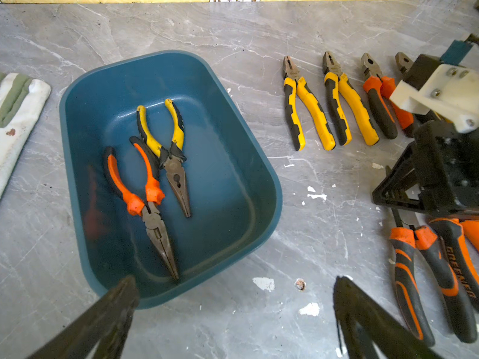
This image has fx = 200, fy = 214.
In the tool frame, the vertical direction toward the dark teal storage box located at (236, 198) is down.
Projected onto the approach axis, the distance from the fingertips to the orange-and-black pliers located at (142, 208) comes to 11.2 centimeters.
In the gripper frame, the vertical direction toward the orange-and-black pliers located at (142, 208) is down.
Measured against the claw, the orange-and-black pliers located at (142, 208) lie left.
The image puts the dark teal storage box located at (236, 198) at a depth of 23.5 centimeters.
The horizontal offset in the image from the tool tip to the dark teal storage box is 0.4 centimeters to the right.
